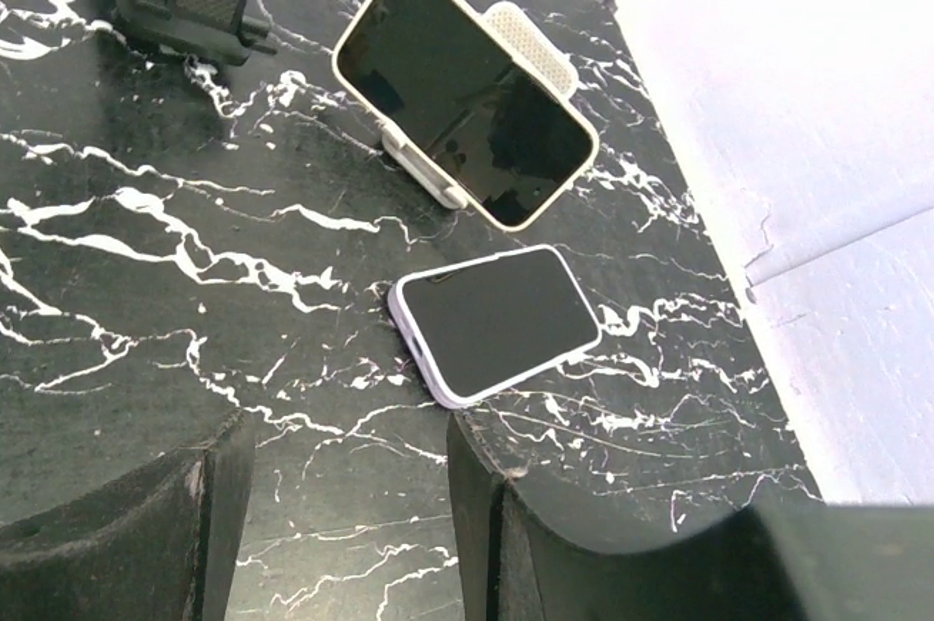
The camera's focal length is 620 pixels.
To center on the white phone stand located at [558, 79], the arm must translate right.
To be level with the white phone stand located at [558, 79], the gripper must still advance 24.7cm.
